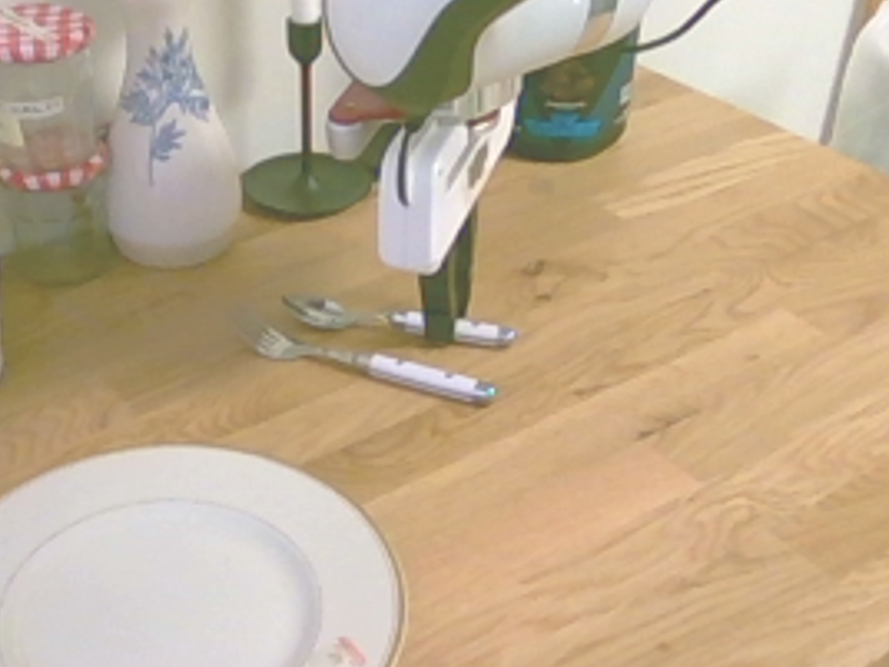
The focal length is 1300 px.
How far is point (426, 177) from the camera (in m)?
0.743
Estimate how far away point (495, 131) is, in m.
0.863
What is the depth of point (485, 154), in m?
0.849
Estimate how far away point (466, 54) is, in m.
0.614
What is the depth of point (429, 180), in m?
0.743
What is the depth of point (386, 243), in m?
0.770
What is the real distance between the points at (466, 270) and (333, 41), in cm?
28.2
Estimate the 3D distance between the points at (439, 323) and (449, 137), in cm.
15.4
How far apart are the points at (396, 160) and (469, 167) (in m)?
0.100
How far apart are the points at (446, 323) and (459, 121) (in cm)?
15.1
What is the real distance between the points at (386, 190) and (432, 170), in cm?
3.0
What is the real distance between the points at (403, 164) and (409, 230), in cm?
4.3
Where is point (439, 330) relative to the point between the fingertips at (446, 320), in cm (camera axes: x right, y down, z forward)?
-0.8, 0.8, -2.6
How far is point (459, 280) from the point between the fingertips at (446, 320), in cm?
2.9
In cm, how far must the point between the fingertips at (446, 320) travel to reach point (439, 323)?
3.2
